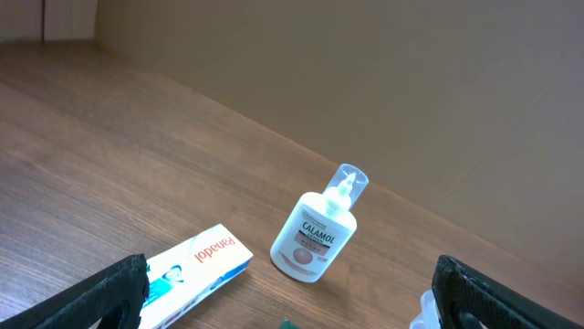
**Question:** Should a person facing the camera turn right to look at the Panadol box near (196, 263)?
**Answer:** Yes.

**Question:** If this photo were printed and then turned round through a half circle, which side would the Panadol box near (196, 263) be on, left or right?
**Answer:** Right.

